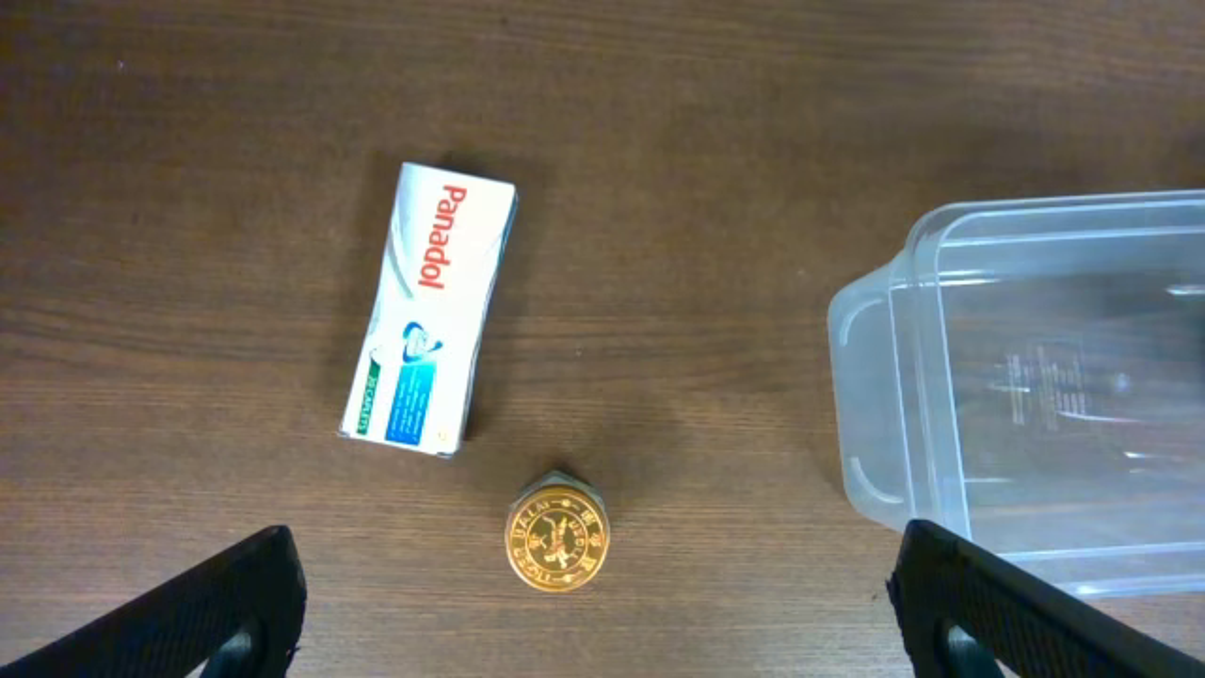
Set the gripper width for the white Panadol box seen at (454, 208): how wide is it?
Edge to edge, the white Panadol box seen at (454, 208) spans 46 millimeters.
